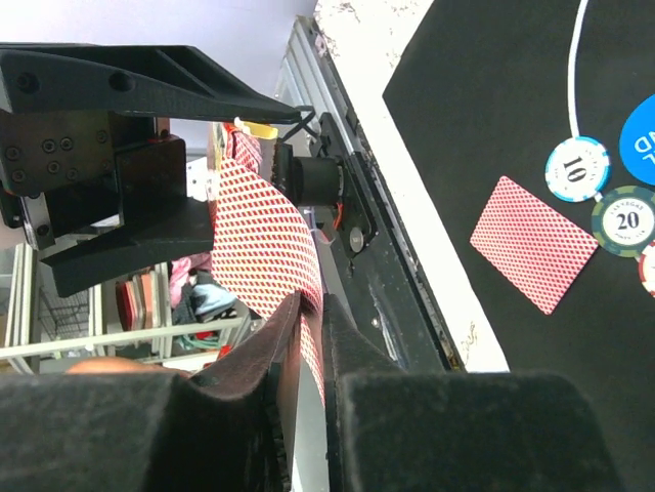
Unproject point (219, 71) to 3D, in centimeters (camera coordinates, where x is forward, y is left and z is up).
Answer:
(21.2, 5.9, 9.4)

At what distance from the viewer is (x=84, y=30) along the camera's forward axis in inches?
21.65

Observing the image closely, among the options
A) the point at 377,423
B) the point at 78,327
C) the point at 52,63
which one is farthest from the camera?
the point at 78,327

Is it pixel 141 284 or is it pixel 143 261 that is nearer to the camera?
pixel 143 261

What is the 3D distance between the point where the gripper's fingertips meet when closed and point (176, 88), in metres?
0.11

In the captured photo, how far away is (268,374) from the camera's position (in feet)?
0.25

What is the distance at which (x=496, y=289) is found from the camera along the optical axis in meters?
0.31

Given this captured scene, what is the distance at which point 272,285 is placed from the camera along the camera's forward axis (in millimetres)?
164

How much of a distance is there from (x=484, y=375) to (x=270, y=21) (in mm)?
692

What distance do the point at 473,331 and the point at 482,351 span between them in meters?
0.02

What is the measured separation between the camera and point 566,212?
0.847 feet

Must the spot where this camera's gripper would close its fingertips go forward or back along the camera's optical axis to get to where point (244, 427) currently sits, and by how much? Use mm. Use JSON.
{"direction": "back", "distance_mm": 98}

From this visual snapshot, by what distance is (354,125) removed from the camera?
0.49 m

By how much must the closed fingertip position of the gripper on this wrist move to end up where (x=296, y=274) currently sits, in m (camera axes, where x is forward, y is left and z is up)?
(0.003, 0.007, 0.010)

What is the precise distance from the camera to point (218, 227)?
0.19 meters

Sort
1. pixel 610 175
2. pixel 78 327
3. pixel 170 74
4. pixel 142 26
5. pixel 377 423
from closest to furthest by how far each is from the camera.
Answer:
pixel 377 423 < pixel 170 74 < pixel 610 175 < pixel 142 26 < pixel 78 327

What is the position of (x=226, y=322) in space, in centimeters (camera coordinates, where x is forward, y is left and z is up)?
(207.4, 53.8, -37.9)

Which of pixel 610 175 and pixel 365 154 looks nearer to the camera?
pixel 610 175

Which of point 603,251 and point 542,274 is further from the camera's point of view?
point 542,274

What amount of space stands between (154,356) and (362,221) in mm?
2164

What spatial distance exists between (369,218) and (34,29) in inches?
20.26

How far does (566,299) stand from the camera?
0.26m

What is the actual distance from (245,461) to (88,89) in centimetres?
16.6

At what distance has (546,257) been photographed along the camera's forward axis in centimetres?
27.1

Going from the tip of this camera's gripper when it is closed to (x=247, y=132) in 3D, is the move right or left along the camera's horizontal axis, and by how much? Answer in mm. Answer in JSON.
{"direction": "left", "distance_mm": 29}

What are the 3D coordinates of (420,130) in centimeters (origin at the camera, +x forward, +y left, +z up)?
(38.3, -8.5, 11.3)

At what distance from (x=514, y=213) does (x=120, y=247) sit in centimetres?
25.9
